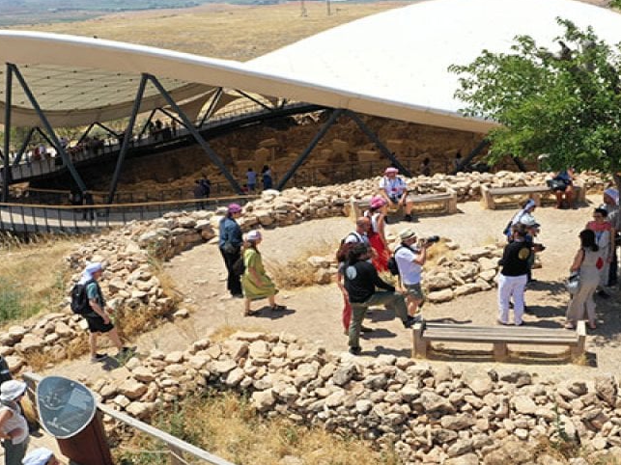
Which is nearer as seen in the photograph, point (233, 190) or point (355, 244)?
point (355, 244)

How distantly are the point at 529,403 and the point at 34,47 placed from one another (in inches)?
682

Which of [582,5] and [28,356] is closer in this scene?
[28,356]

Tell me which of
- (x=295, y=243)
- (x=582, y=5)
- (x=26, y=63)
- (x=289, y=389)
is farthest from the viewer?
(x=582, y=5)

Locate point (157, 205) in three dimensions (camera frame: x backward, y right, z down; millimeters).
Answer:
(-21526, -4663, -870)

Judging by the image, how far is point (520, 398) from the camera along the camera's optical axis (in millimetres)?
8010

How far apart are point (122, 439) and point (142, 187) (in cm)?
1928

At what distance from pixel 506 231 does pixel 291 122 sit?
21831 millimetres

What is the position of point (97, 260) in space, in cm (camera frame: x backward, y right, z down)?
(-1356, -406, 53)

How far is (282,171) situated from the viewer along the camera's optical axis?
86.7 feet

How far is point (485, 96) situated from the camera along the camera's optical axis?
10931 millimetres

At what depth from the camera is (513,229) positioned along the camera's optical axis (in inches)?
353

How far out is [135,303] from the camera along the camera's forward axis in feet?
37.1

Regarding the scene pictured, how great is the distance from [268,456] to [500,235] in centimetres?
747

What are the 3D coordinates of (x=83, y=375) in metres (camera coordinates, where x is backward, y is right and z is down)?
(-9.56, -3.01, 1.90)

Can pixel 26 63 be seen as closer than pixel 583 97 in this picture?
No

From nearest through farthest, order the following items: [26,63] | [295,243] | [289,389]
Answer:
[289,389] → [295,243] → [26,63]

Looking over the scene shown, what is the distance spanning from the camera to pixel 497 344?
8.83 m

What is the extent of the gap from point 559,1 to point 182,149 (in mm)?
17029

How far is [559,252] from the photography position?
1268 centimetres

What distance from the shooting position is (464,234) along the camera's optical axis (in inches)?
557

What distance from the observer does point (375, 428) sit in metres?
8.26

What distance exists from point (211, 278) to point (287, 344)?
376cm
